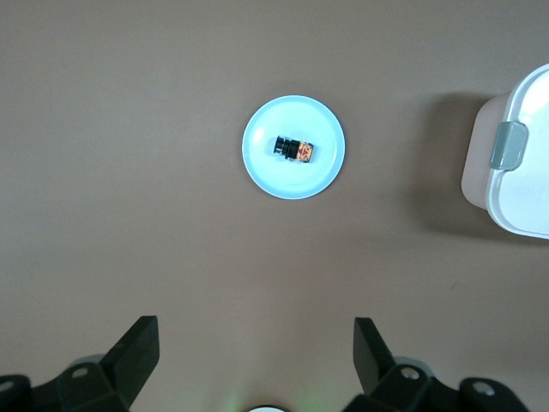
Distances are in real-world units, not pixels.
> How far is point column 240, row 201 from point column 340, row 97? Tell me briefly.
Estimated: 26.6cm.
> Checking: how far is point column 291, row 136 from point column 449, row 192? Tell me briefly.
They're about 31.6cm apart.
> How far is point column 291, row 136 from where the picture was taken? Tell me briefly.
61.0cm.
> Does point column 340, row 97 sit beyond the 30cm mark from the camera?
yes
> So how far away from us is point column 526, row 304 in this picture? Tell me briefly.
64.8cm.
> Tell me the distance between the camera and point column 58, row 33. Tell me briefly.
Looks like 60.7cm.
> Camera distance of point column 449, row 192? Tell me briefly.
The depth is 62.0cm.
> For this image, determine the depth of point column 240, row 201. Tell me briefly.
I'd estimate 64.3cm.
